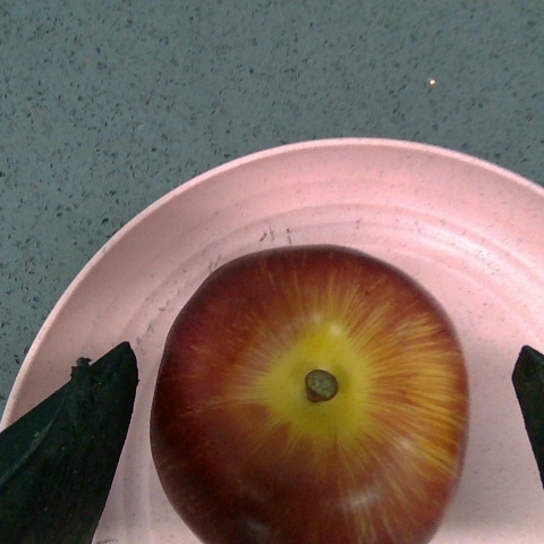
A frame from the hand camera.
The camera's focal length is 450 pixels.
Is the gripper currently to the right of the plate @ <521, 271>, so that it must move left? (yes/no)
no
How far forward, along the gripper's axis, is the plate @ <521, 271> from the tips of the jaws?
about 6.5 centimetres
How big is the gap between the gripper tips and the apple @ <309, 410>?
about 1.7 centimetres
